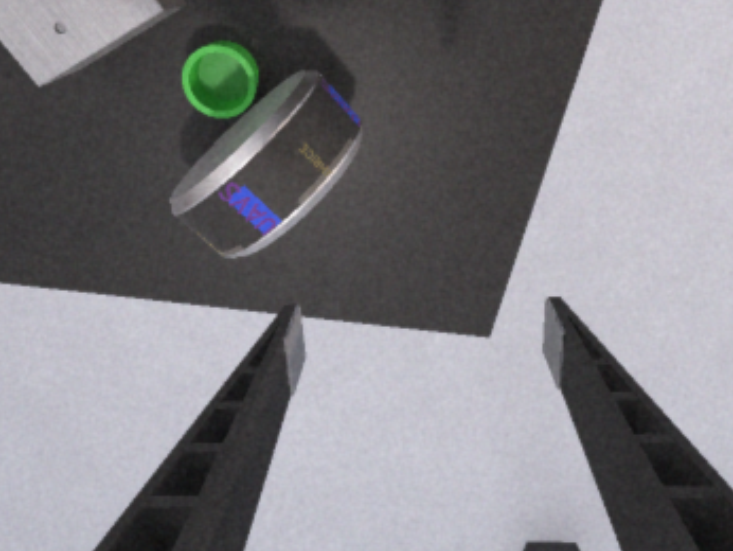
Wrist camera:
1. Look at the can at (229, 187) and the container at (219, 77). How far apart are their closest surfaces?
0.3 cm
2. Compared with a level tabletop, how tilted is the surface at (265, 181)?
7°
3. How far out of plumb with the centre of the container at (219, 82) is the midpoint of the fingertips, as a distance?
7.0 cm
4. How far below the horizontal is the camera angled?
61°
